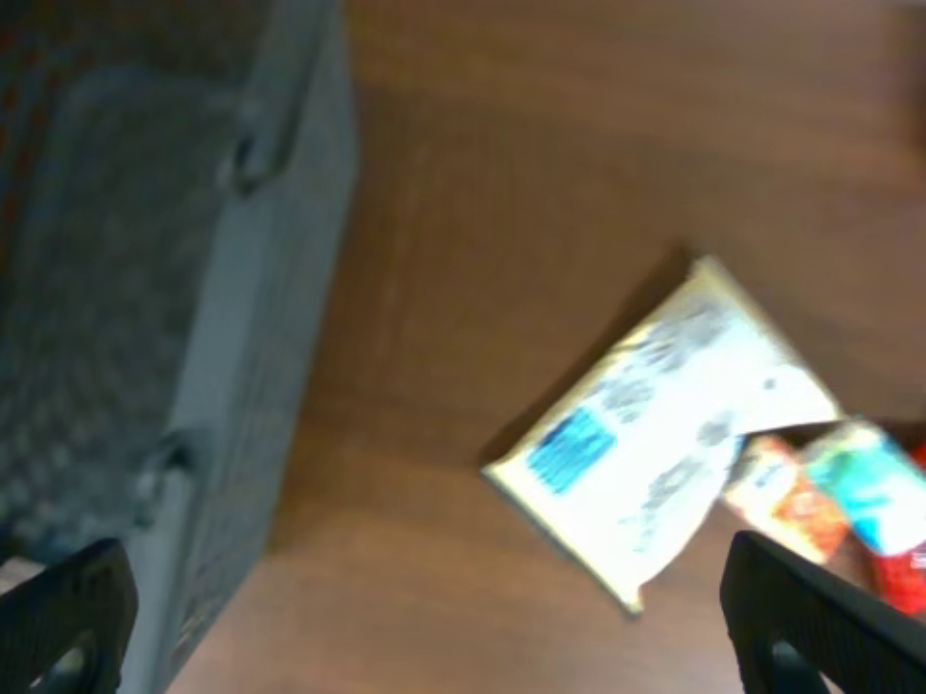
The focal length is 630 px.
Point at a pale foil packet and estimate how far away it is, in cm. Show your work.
Pixel: (614, 471)
Edges: (562, 540), (774, 332)
Size in pixels = √((774 − 562)² + (540 − 332)²) = 297 px
Actual size ≈ 19.2 cm
Depth = focal length × actual size ÷ size in pixels = 630 × 19.2 ÷ 297 = 40.7 cm
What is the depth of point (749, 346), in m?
0.396
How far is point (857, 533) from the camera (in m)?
0.435
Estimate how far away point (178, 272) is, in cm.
44.5
